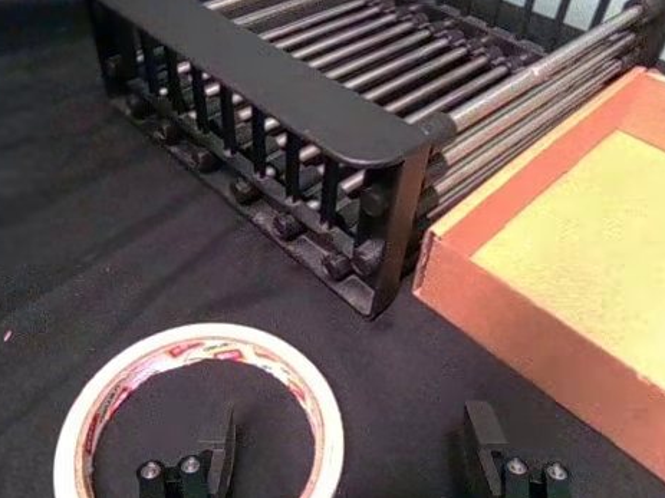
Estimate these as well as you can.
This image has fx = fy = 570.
depth of pixel 333,2
(in inches) Answer: roughly 16.5 in
How far back from the lens is pixel 185,81, in inches? Answer: roughly 13.3 in
Report the depth difference of pixel 177,313 with respect to pixel 282,464. (in inches) Answer: roughly 1.6 in
